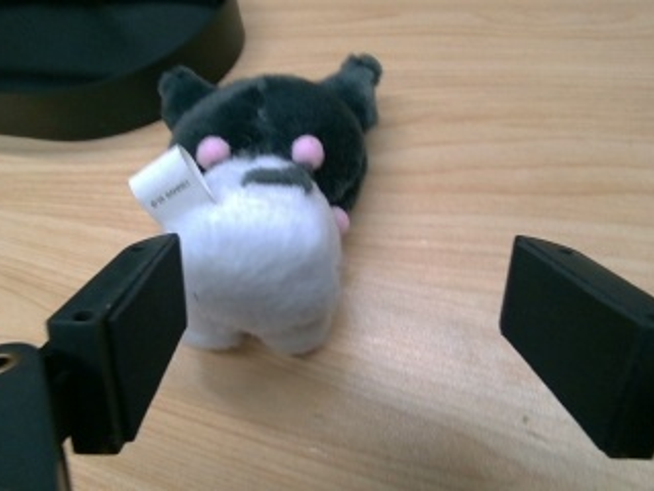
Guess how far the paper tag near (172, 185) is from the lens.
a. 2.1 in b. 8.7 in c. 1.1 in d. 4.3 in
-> d.
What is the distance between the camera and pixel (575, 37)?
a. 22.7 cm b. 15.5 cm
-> a.
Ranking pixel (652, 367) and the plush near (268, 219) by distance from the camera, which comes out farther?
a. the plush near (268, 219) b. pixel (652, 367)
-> a.
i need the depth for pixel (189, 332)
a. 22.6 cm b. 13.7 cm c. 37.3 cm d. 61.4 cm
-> b.
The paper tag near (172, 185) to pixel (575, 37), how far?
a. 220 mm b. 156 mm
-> a.
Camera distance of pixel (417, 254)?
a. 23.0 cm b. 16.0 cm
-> b.
